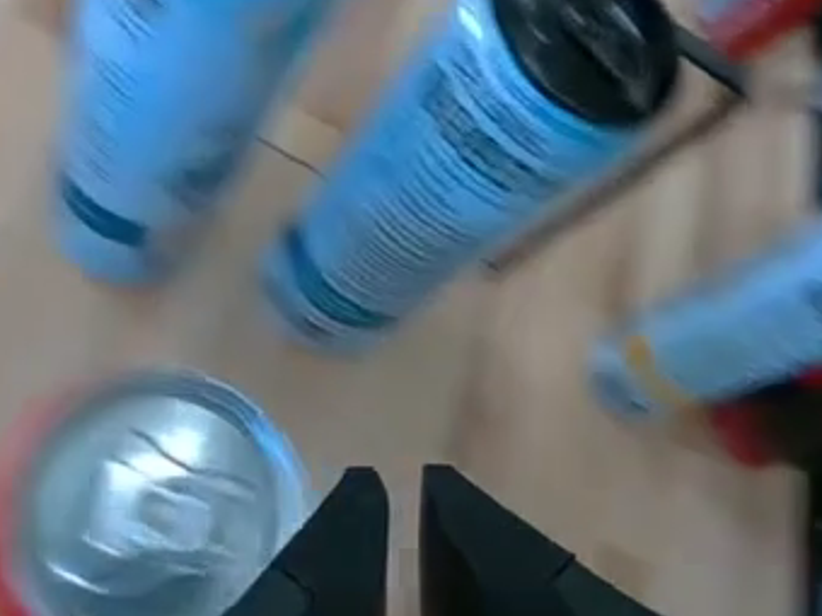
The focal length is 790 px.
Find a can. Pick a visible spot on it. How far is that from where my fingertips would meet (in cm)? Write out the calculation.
Where the fingertips would meet: pixel (399, 508), depth: about 11.0 cm
Can: pixel (533, 85), depth: about 16.8 cm
Forward = object depth - fingertip depth = 16.8 - 11.0 = 5.8 cm
Right of the fingertips: about 3.4 cm
Down from the fingertips: about -8.1 cm
Total distance = sqrt(forward^2 + right^2 + down^2) = sqrt(5.8^2 + 3.4^2 + (-8.1)^2) = 10.5 cm
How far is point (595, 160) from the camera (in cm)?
18.0
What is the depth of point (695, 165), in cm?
49.7
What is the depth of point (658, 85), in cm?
17.9
